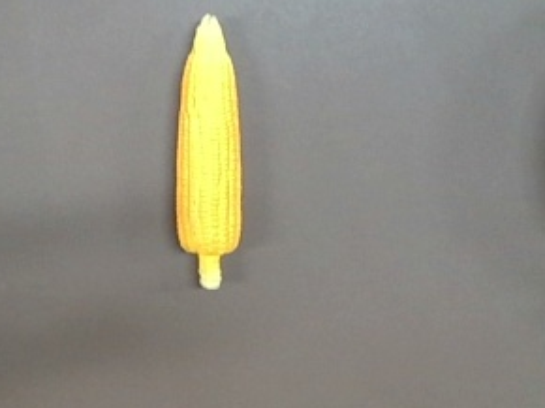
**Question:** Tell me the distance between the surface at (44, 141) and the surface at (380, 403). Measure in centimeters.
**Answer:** About 35.9 centimeters, straight-line.

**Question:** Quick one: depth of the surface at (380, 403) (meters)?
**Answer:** 0.631 meters from the camera.

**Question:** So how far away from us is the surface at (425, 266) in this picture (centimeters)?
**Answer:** Depth: 61.5 centimeters.

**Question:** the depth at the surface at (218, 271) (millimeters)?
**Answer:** Looks like 577 millimeters.

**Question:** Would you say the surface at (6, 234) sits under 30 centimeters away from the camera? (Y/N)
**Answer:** N

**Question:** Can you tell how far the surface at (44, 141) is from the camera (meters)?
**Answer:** Around 0.571 meters.

